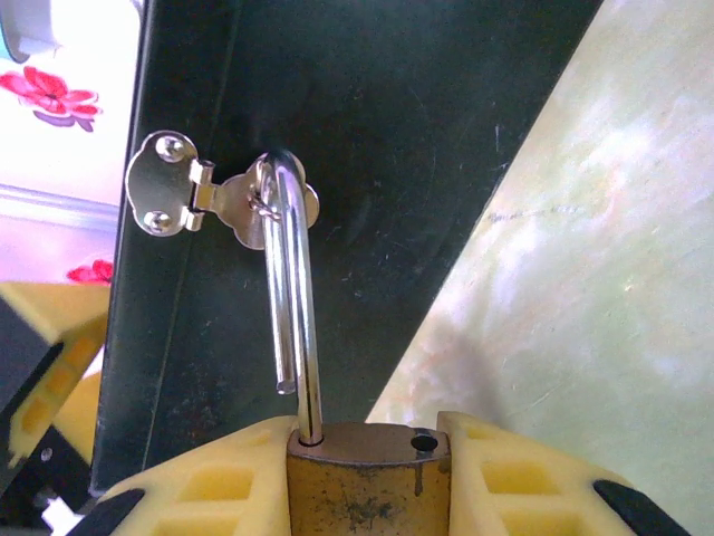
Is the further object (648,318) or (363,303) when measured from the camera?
(363,303)

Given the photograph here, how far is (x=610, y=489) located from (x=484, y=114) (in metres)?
0.077

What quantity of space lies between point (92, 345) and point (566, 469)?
0.158 m

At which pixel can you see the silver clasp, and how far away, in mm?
(169, 201), 89 mm

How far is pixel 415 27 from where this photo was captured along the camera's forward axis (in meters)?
0.083

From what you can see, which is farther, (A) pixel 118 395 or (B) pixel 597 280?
(A) pixel 118 395

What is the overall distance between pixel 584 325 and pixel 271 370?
89 mm

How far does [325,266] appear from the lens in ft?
0.375

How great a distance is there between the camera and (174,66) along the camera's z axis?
7.7 centimetres

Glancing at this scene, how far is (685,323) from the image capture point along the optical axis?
0.068 metres

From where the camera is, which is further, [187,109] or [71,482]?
[71,482]

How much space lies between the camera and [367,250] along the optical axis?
0.115 metres

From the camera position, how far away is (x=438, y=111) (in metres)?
0.096

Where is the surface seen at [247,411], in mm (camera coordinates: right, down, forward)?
(-38, 47, 144)

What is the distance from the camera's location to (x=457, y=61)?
0.296 feet

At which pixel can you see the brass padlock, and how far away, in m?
(368, 484), 0.071 m

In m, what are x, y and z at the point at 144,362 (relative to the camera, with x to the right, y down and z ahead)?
(-0.063, 0.027, 0.125)

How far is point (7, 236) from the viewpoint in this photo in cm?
67.0
